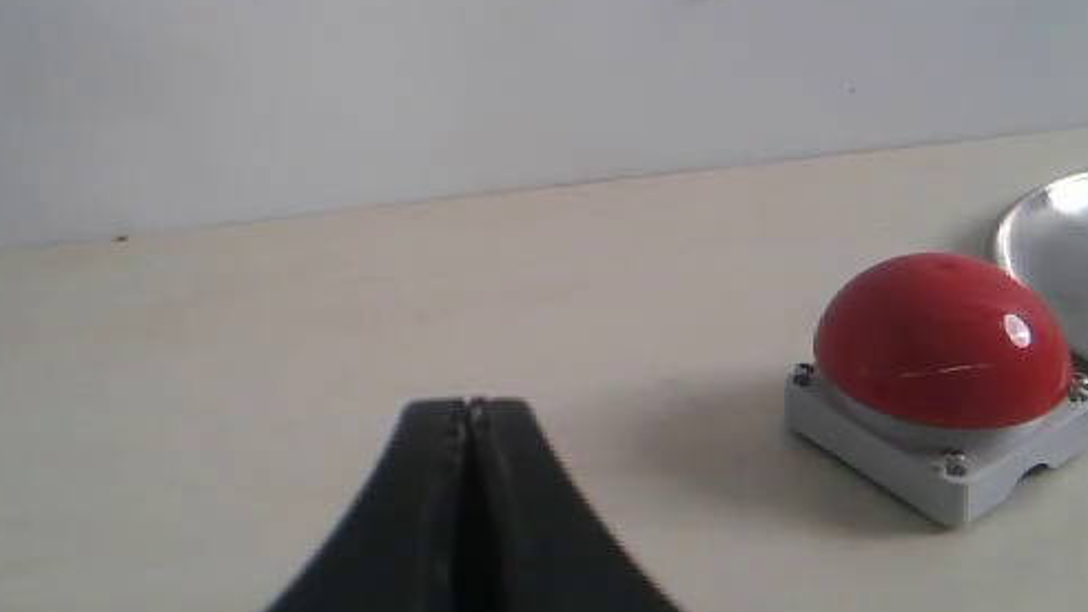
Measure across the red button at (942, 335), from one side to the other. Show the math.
Actual size ≈ 6.8 cm
Opposite edges: (942, 253), (942, 424)
Size in the image = 424 - 253 = 171 px
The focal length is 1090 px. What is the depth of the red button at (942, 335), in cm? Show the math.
Depth = focal length × actual size / size in the image = 1090 × 6.8 / 171 = 43.3 cm
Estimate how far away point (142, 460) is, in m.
0.496
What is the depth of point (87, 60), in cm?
66.0
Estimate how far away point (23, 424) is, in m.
0.534
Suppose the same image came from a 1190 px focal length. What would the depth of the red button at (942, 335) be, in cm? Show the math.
Depth = focal length × actual size / size in the image = 1190 × 6.8 / 171 = 47.3 cm
